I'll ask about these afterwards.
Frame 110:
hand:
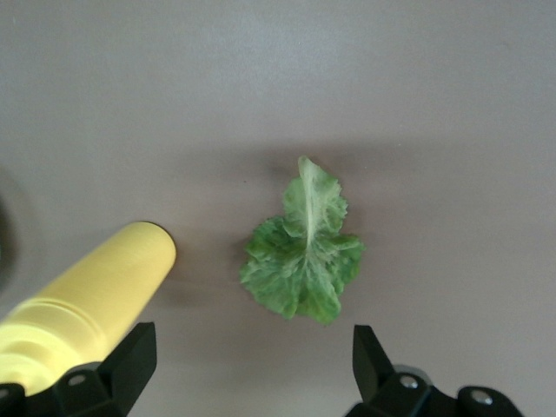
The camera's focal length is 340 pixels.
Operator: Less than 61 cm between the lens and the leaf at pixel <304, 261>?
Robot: yes
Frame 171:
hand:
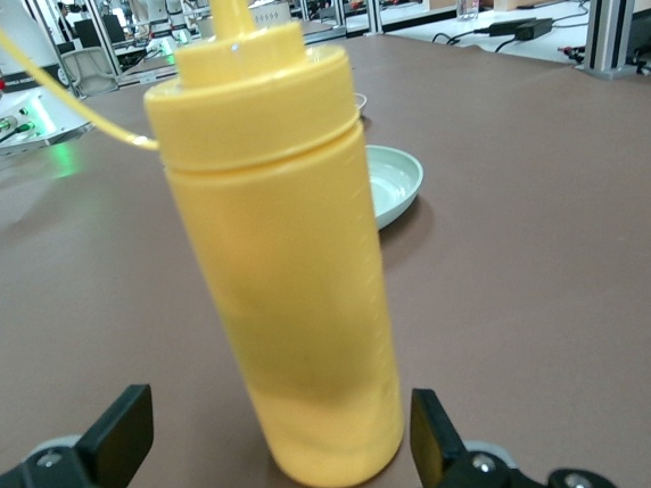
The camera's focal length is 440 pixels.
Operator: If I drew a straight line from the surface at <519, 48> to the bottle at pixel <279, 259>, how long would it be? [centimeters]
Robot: 100.6 cm
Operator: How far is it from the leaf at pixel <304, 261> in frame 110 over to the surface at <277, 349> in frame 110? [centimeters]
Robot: 12.8 cm
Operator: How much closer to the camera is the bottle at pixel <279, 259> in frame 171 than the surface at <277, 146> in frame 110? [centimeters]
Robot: 18.7 cm
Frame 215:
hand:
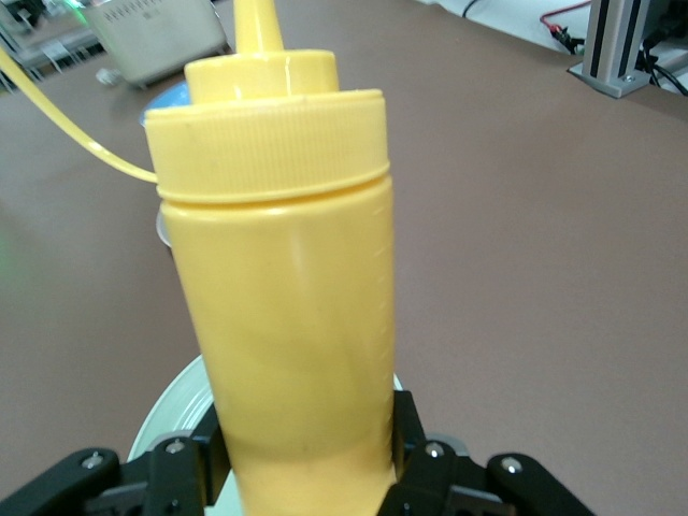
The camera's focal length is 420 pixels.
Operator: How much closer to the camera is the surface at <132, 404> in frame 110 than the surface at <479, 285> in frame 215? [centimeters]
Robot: 21.3 cm
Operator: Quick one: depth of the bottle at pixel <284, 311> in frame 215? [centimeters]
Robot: 8.5 cm
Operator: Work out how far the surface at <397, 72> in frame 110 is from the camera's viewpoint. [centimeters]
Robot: 28.8 cm
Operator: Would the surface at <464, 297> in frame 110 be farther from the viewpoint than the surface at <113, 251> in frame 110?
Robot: yes
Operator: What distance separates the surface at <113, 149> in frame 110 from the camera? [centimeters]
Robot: 31.9 cm
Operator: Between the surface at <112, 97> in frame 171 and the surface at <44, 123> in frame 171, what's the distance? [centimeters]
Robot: 55.8 cm
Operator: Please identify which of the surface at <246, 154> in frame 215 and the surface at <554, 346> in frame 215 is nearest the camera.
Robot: the surface at <246, 154> in frame 215
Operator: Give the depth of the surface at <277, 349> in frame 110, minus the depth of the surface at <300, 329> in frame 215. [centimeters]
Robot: 29.9 cm
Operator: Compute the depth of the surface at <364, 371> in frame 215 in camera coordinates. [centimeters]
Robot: 9.9 cm
